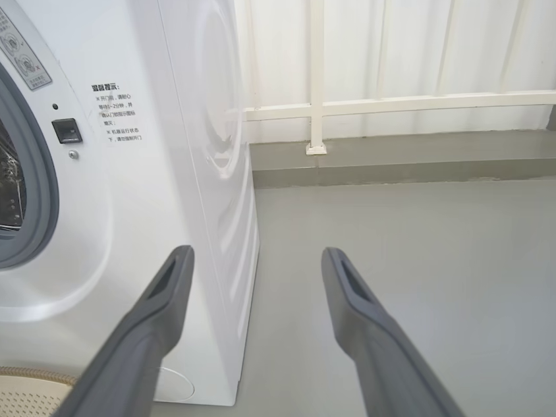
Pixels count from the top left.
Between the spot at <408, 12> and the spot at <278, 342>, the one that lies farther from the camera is the spot at <408, 12>.
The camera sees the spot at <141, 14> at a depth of 214mm.
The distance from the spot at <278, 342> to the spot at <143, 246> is 370mm.
